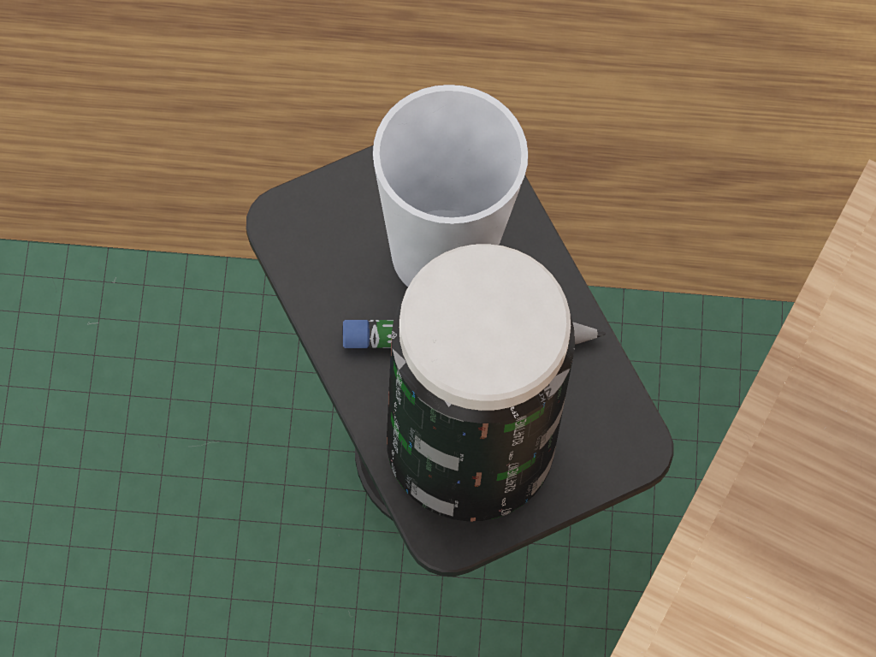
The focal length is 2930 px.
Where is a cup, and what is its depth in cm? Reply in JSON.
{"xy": [446, 173], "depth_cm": 143.2}
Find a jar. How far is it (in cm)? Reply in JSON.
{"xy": [477, 381], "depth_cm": 126.5}
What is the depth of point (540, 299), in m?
1.281
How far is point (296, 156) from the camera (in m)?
2.387
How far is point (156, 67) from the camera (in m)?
2.415
